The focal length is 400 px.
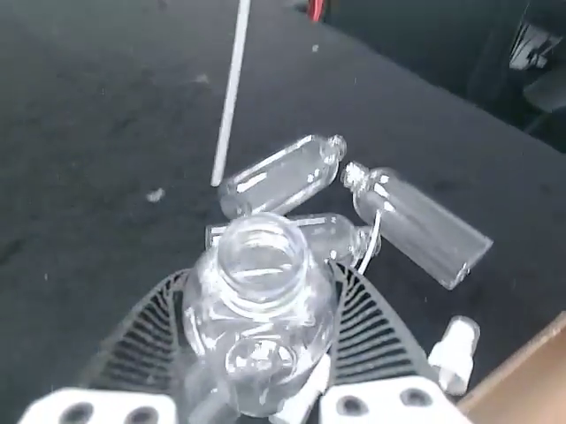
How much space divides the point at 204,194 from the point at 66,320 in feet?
0.37

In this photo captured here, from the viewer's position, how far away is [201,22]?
41.9cm

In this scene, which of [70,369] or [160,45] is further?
[160,45]

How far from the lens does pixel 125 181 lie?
0.28 metres

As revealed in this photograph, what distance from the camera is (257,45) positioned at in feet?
1.33

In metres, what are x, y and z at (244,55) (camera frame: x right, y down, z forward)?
(-0.031, -0.147, 0.388)

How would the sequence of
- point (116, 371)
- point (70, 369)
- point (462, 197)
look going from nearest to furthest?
point (116, 371)
point (70, 369)
point (462, 197)

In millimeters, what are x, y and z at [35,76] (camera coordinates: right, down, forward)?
(-202, -109, 337)

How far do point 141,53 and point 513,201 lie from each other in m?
0.34

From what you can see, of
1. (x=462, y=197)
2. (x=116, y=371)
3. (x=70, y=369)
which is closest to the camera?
(x=116, y=371)

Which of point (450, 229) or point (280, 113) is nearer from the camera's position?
point (450, 229)

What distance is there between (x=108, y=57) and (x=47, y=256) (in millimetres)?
206

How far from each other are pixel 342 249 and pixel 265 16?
313 mm

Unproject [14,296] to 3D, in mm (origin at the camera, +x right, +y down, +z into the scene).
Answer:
(-145, 50, 223)

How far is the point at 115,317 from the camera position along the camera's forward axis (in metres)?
0.22

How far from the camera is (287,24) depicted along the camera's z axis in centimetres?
44.0

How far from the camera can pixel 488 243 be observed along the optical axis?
0.25 metres

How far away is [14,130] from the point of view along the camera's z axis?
0.29 metres

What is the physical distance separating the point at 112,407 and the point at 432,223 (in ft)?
0.76

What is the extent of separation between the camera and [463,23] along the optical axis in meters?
0.61

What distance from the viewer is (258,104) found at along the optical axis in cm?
34.3

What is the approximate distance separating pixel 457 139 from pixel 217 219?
22.7 centimetres
